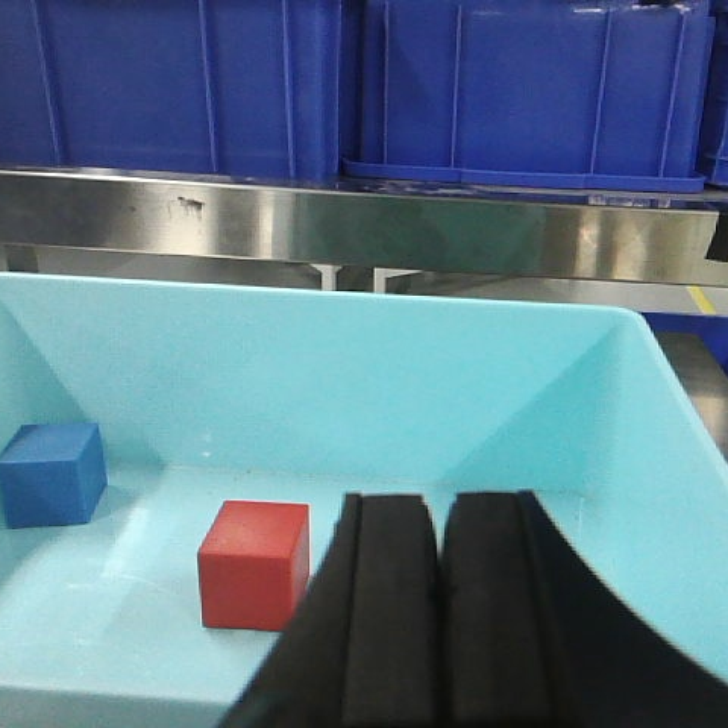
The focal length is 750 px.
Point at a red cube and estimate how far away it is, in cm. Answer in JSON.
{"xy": [255, 564], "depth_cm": 27.3}
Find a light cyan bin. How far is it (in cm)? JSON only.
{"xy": [405, 325], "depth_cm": 35.8}
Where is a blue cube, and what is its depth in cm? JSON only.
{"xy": [50, 472], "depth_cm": 32.7}
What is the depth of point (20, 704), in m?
0.186
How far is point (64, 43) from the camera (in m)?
0.618
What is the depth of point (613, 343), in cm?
35.7
